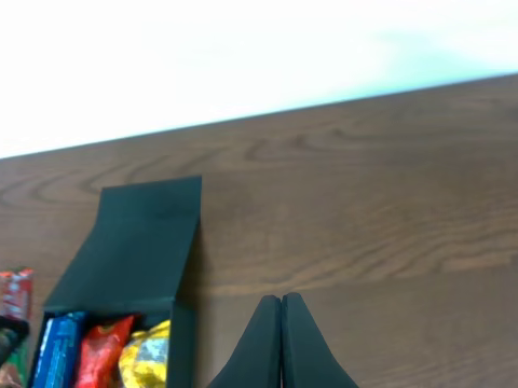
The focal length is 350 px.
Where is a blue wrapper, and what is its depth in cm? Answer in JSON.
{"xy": [59, 348], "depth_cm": 46.4}
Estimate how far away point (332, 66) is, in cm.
63.9
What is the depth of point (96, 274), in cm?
53.3
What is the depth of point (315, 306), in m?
0.520
